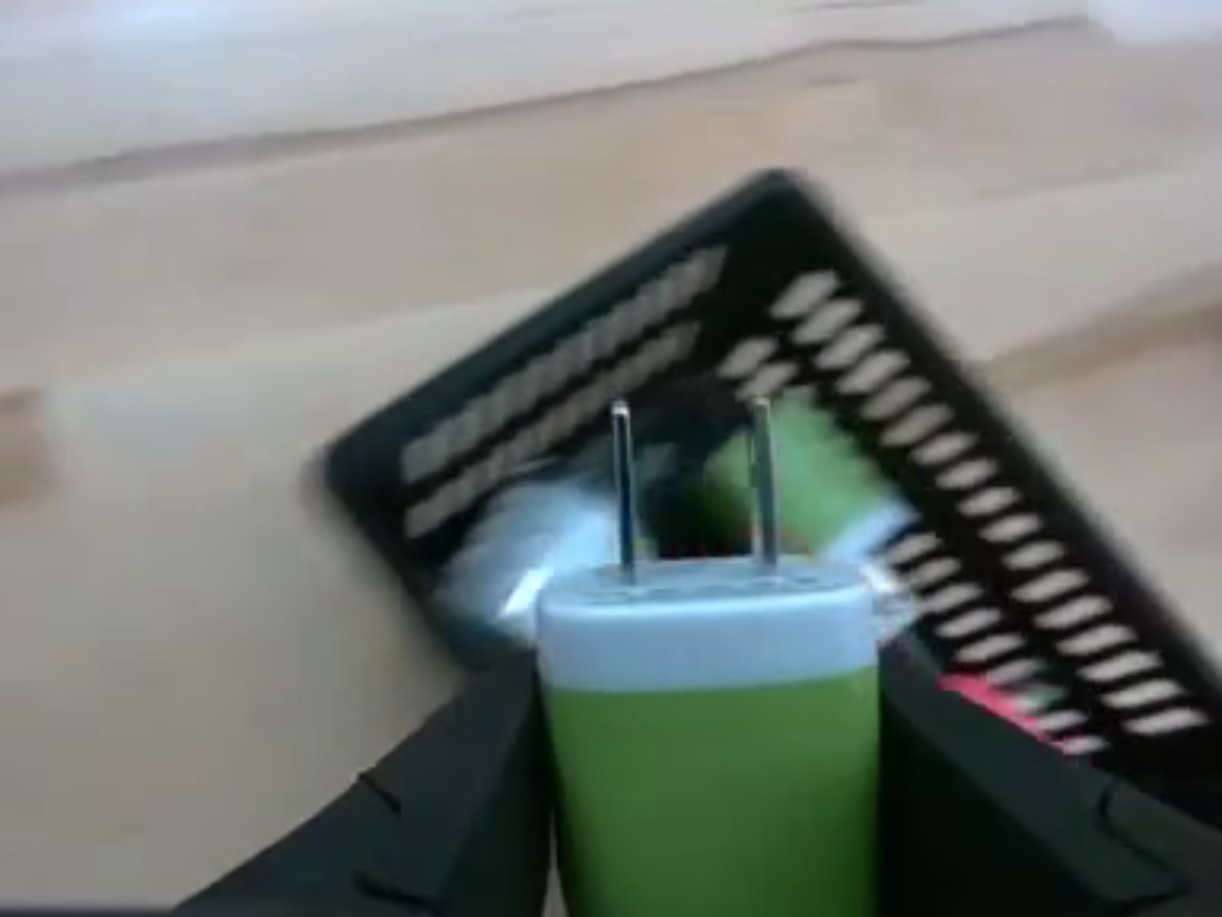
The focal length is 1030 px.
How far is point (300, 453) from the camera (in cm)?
21.2
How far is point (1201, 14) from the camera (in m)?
0.34
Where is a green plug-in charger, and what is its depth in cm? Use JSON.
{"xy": [708, 654], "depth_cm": 8.4}
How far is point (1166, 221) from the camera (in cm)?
30.4
